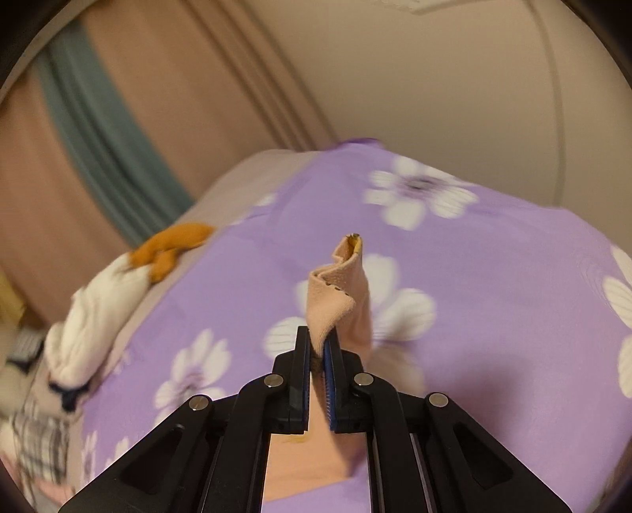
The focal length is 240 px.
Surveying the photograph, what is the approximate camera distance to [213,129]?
1021 mm

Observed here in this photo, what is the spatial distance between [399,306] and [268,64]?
1.409 m

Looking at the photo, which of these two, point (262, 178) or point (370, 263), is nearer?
point (370, 263)

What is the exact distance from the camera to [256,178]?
0.874 metres

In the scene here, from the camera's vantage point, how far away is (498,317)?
0.194 meters

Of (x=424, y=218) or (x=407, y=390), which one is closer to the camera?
(x=407, y=390)

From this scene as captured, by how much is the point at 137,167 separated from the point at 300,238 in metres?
1.073

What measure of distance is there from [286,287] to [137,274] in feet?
1.809

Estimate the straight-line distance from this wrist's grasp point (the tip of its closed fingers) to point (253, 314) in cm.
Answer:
29.2

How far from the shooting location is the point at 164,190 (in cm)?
104.6

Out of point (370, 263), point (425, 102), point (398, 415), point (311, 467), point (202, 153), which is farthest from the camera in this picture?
point (202, 153)

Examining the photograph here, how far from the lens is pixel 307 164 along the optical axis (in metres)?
0.591

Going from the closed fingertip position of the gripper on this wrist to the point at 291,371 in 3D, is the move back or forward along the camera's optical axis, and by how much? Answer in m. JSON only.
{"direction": "back", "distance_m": 0.045}

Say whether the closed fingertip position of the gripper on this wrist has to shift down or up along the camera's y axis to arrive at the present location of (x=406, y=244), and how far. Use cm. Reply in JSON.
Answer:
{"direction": "up", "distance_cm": 7.5}

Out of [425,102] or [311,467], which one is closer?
[311,467]

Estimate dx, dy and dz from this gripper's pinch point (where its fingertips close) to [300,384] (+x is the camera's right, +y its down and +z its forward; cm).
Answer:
(-0.6, 0.2, -5.2)

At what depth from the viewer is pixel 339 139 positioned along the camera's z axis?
128.8cm

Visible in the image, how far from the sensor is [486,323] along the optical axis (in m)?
0.198

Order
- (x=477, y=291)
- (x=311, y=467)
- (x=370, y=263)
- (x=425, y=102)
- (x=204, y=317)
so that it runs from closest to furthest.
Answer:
(x=311, y=467) < (x=477, y=291) < (x=370, y=263) < (x=204, y=317) < (x=425, y=102)

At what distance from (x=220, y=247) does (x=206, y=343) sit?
0.696ft

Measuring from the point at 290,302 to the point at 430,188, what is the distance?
1.032 ft

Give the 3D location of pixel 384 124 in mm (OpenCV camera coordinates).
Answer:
(312, -665, 927)

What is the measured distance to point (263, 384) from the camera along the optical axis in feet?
0.248

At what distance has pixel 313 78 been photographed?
39.43 inches

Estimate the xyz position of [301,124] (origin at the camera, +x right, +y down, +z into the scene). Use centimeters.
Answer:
(-7.8, -83.5, 120.9)

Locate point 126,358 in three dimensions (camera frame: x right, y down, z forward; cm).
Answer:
(-53.0, 24.4, 50.3)

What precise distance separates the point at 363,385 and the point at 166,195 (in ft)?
4.387
